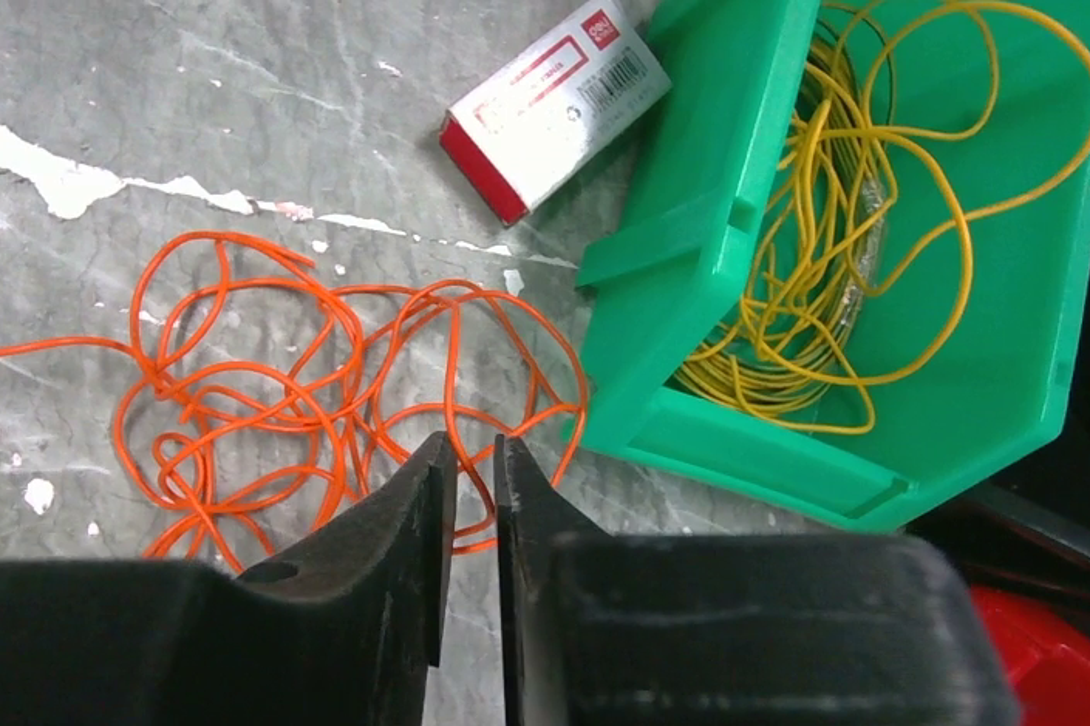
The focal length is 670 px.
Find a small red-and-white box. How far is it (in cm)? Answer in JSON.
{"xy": [572, 91], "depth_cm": 20.4}
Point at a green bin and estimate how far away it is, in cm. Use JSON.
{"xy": [973, 413], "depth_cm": 19.6}
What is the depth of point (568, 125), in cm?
20.3
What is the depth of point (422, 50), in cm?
20.6
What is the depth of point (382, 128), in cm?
20.1
